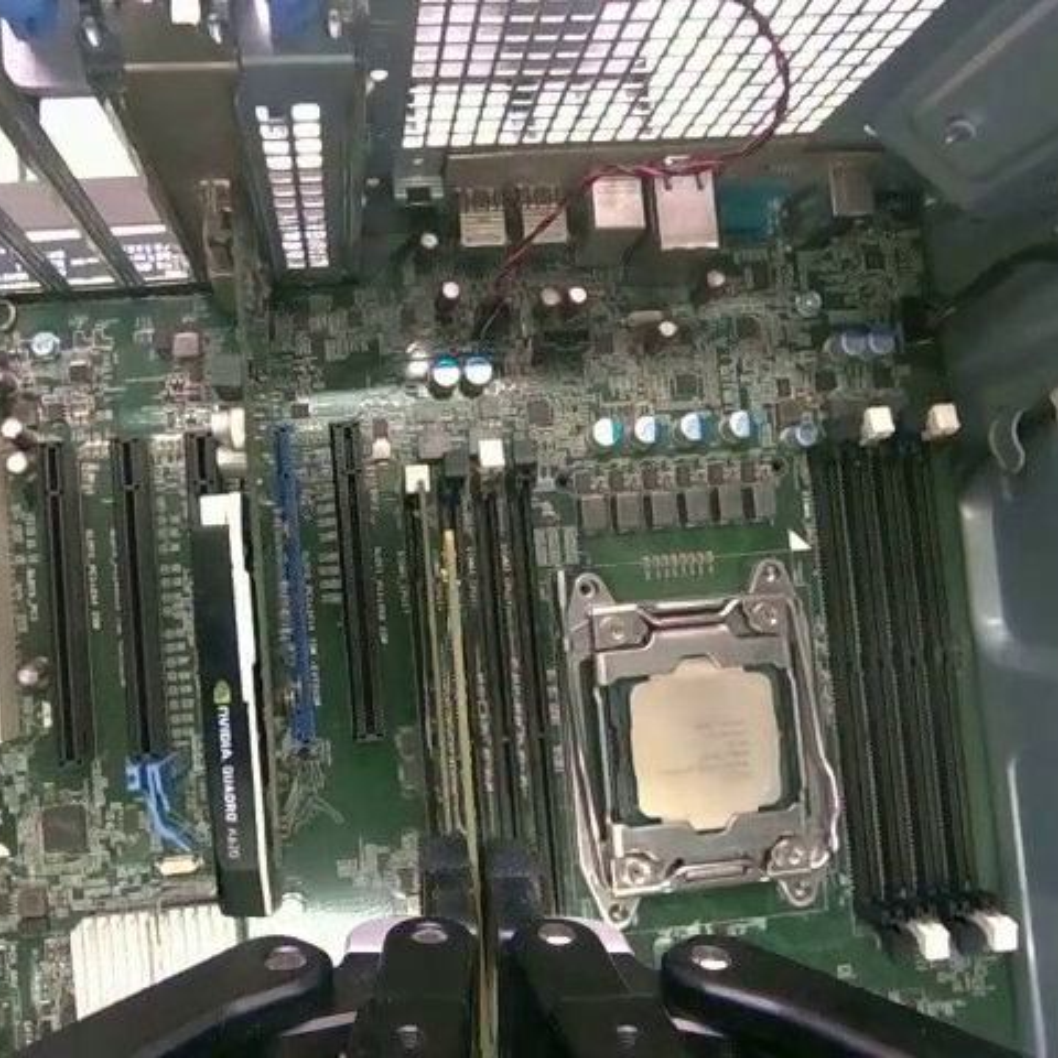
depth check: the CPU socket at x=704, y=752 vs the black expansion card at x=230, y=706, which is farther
CPU socket
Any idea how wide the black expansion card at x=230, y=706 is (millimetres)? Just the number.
14
